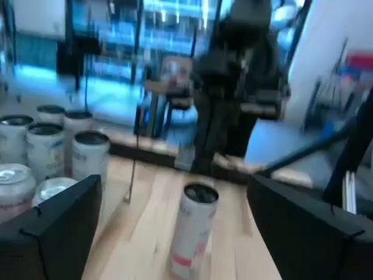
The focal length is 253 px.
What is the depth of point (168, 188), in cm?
66.8
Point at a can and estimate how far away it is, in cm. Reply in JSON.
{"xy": [192, 225], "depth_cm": 37.3}
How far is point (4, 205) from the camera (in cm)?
31.0
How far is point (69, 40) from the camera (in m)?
3.87
